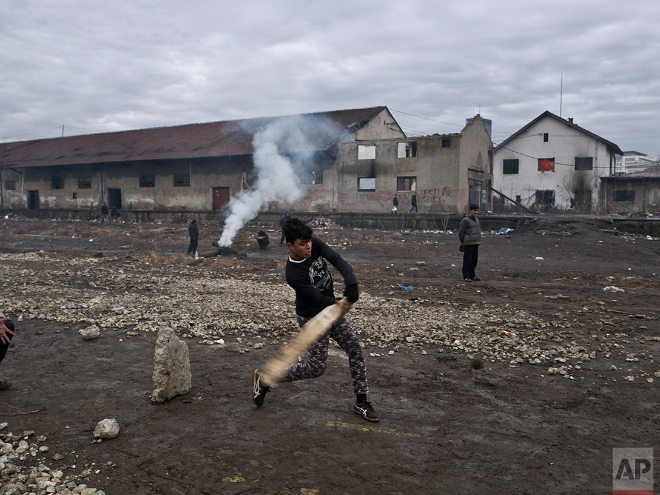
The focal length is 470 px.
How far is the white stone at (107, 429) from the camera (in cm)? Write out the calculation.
Endpoints: (94, 429), (119, 429)
Actual size ≈ 18.7 cm
Size in the image = 119 − 94 = 25 px
Distance = focal length × actual size ÷ size in the image = 470 × 18.7 ÷ 25 = 351.6 cm
